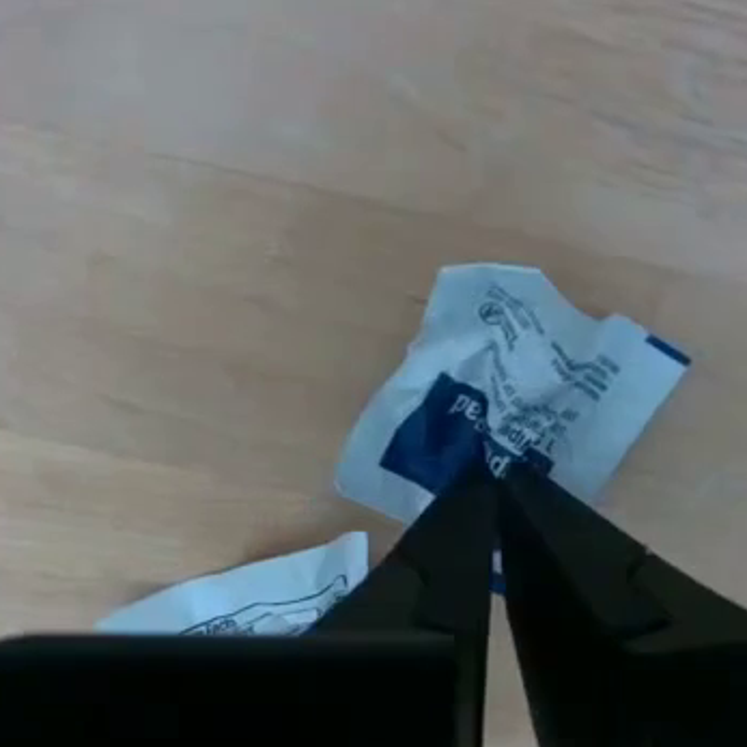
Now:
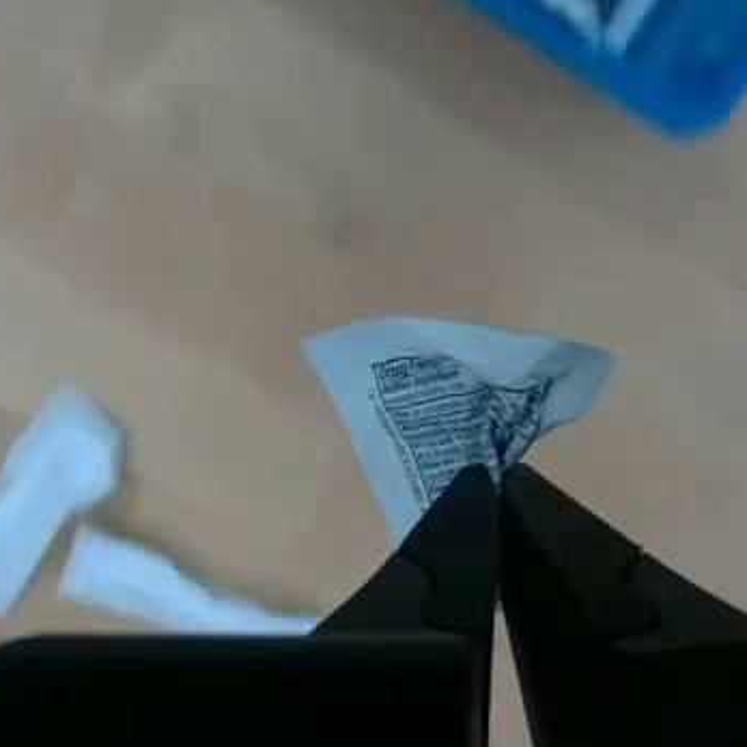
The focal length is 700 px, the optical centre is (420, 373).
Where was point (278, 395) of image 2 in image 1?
out of view
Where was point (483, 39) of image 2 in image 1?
out of view
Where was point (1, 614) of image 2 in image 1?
out of view
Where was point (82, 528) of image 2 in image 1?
out of view
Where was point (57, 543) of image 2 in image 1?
out of view
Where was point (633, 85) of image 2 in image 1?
out of view
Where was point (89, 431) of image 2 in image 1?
out of view
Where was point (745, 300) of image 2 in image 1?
out of view
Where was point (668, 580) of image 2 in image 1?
on the gripper
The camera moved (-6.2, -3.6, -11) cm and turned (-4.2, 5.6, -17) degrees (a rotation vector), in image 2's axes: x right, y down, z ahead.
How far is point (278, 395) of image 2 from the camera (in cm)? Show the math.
In image 1: out of view, so can't triangulate
Depth: about 20.8 cm
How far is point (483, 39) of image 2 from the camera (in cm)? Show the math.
In image 1: out of view, so can't triangulate
Depth: about 17.7 cm
